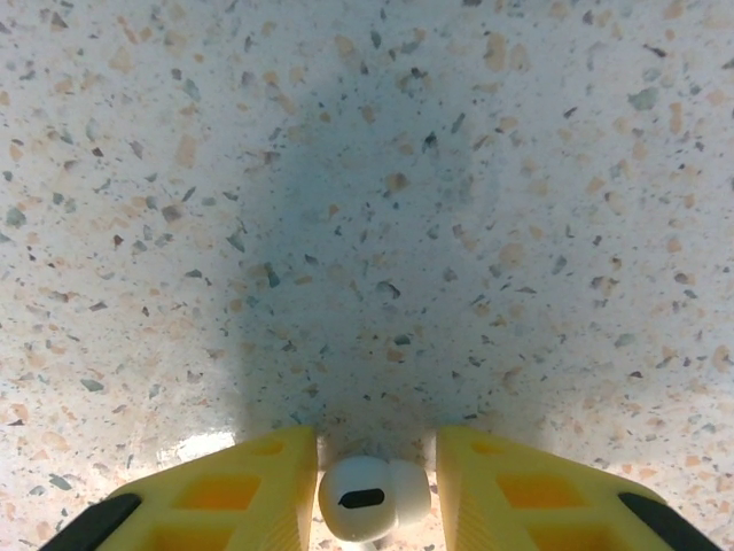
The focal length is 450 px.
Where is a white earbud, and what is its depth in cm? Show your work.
Position in the image: (368, 496)
Edges: (321, 510), (427, 480)
Span in the image = √((427 - 321)² + (510 - 480)²) = 110 px
True span ≈ 2.2 cm
Depth = focal length · true span / span in the image = 450 · 2.2 / 110 = 9.0 cm
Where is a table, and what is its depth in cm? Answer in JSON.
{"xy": [367, 171], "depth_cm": 7.8}
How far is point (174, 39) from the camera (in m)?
0.073
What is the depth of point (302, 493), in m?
0.078
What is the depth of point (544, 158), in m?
0.076
